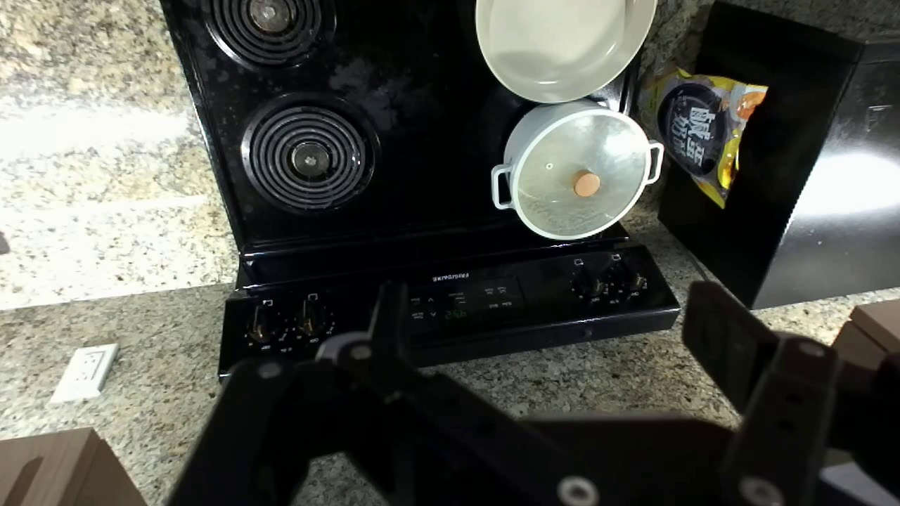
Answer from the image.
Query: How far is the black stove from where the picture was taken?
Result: The black stove is at a depth of 87.8 centimeters.
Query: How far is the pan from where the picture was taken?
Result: The pan is at a depth of 82.2 centimeters.
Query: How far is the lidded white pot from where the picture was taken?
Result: The lidded white pot is at a depth of 87.6 centimeters.
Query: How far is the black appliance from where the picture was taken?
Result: The black appliance is at a depth of 90.6 centimeters.
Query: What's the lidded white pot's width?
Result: The estimated width of the lidded white pot is 24.3 centimeters.
